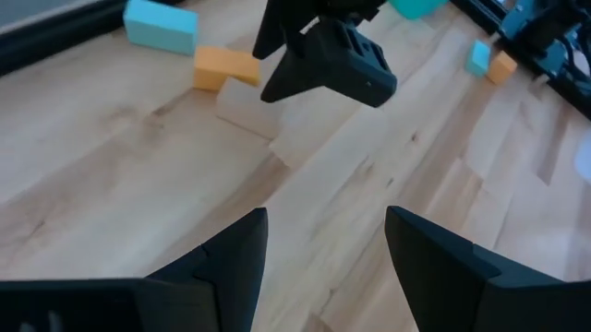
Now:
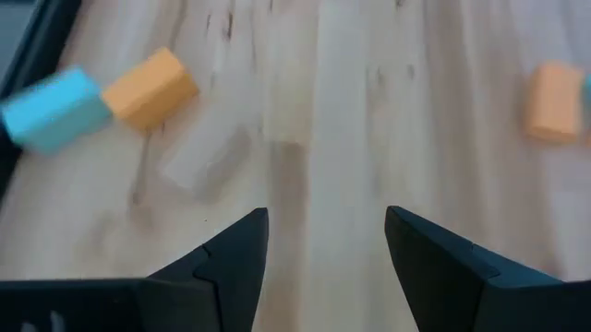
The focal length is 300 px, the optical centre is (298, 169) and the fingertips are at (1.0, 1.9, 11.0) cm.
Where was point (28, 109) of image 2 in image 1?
[148, 9]
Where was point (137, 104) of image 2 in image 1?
[211, 66]
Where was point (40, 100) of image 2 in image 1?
[159, 11]
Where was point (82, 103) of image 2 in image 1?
[180, 32]
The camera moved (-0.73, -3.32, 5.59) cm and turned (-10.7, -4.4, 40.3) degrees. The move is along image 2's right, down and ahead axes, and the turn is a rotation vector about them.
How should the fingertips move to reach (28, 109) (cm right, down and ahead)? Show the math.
In image 1: (148, 9)
Lens distortion: small
With the camera's turn undone = (148, 9) rotated by (10.7, 4.4, -40.3) degrees = (76, 83)
Shift in x = 76 - 28 = 48 px
Pixels from centre = 76 - 298 = -222 px
Depth = (focal length * move right - pixels from centre * move ahead) / shift = (300 * (-0.73) - (-222) * 5.59) / 48 = (-219 - (-1240.98)) / 48 = 1021.98 / 48 = 21.3 cm
Right of the camera ≈ -19.5 cm
Down from the camera ≈ -4.3 cm
From the fingertips = (right, down, depth) - fingertips = (-19.5, -4.3, 21.3) - (1.0, 1.9, 11.0) = (-20.5, -6.2, 10.3) cm
Between the fingers? no
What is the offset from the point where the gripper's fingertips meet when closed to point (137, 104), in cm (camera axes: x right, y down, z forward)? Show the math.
In image 1: (211, 66)
Lens distortion: small
With the camera's turn undone = (211, 66) rotated by (10.7, 4.4, -40.3) degrees = (163, 86)
Shift in x = 163 - 137 = 26 px
Pixels from centre = 163 - 298 = -135 px
Depth = (focal length * move right - pixels from centre * move ahead) / shift = (300 * (-0.73) - (-135) * 5.59) / 26 = (-219 - (-754.65)) / 26 = 535.65 / 26 = 20.6 cm
Right of the camera = (x - centre x) * depth / focal length = (137 - 298) * 20.6 / 300 = -11.1 cm
Down from the camera = (y - centre y) * depth / focal length = (104 - 169) * 20.6 / 300 = -4.5 cm
From the fingertips = (right, down, depth) - fingertips = (-11.1, -4.5, 20.6) - (1.0, 1.9, 11.0) = (-12.1, -6.4, 9.6) cm
Between the fingers? no
